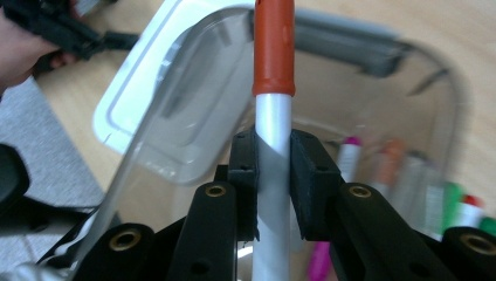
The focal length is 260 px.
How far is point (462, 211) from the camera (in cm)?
21.4
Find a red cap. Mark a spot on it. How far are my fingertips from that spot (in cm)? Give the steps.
Where the fingertips would meet: pixel (267, 155), depth ~ 11.2 cm
Red cap: pixel (273, 47), depth ~ 10.1 cm
Ahead = object depth - fingertip depth = 10.1 - 11.2 = -1.1 cm
Right of the fingertips ~ 0.1 cm
Down from the fingertips ~ -4.3 cm
Straight-line distance = sqrt(ahead**2 + right**2 + down**2) = sqrt((-1.1)**2 + 0.1**2 + (-4.3)**2) = 4.4 cm
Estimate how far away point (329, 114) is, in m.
0.268
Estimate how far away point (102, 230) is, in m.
0.147
